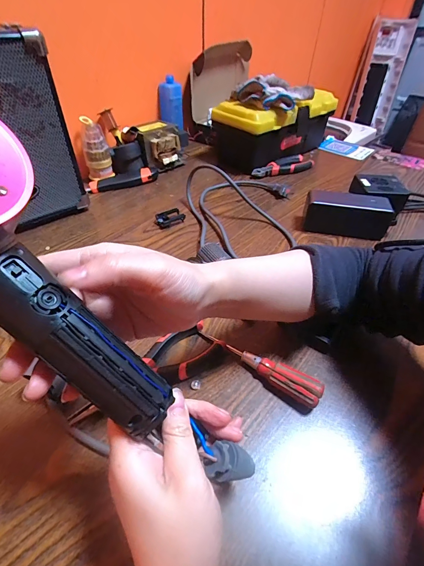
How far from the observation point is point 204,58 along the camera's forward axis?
2.237 ft

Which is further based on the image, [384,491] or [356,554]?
[384,491]

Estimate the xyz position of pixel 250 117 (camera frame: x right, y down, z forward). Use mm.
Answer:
(75, -321, 583)

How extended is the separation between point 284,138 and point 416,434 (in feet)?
1.960

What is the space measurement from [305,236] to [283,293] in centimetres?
26.2

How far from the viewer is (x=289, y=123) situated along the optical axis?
634mm

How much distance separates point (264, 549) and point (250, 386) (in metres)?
0.125

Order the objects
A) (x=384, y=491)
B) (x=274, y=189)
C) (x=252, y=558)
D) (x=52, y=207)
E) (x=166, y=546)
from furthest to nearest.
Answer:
(x=274, y=189), (x=52, y=207), (x=384, y=491), (x=252, y=558), (x=166, y=546)

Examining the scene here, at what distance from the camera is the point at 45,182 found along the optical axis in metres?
0.467

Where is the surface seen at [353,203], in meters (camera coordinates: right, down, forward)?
(0.221, -0.125, 0.468)

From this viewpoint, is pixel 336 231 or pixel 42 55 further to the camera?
pixel 336 231

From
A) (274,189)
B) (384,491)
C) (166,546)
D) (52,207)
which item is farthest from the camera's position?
(274,189)

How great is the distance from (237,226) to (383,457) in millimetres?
374

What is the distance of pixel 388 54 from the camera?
3.405 ft

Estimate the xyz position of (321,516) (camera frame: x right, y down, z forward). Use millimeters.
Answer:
(84, 179, 230)

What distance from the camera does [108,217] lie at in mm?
527

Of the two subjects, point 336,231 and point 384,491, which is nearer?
point 384,491

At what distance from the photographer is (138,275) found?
0.552ft

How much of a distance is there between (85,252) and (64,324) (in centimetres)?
5.1

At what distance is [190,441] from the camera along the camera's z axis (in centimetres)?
17.5

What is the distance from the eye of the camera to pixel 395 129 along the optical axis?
119.9 cm

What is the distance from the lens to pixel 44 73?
0.391 meters

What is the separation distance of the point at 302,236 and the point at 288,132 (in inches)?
11.66
